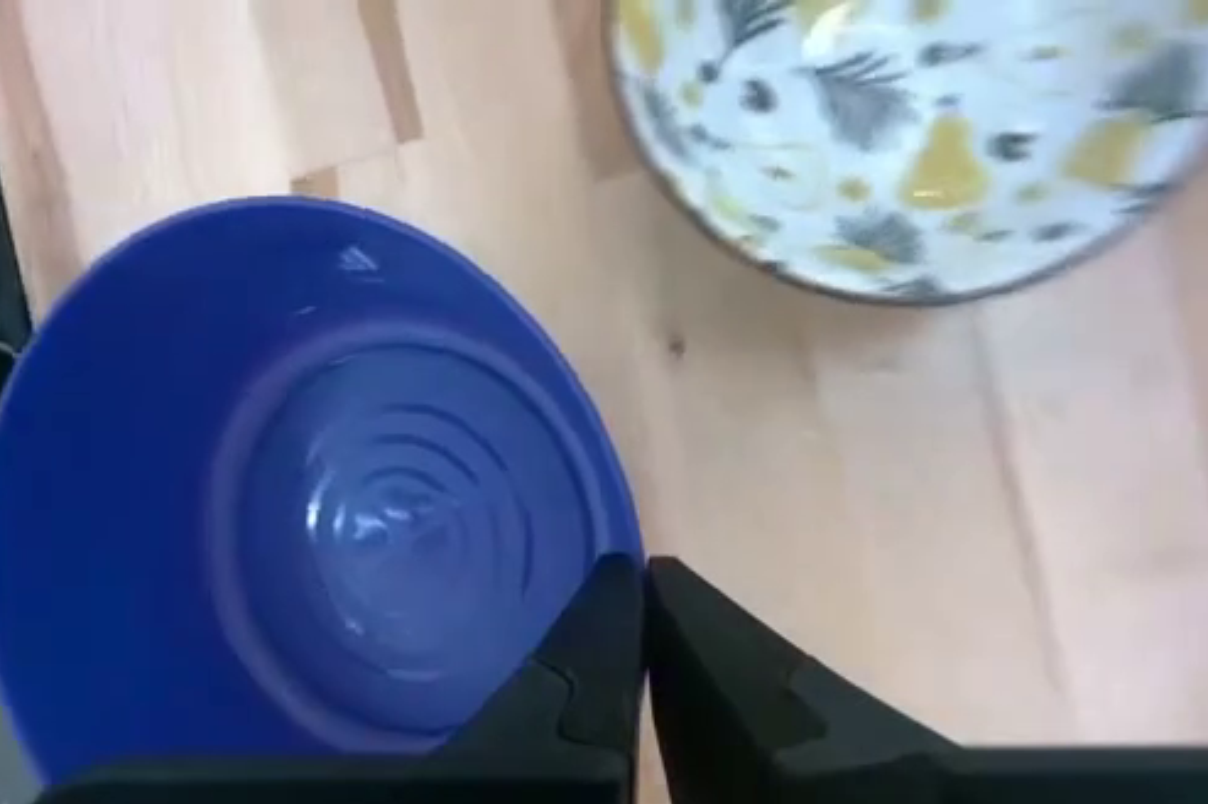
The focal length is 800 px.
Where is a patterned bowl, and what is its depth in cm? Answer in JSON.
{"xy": [917, 145], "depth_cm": 19.4}
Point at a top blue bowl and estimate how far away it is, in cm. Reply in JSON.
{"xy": [307, 498], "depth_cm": 15.5}
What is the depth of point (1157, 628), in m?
0.196
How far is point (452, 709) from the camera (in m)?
0.151
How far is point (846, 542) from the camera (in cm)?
21.0
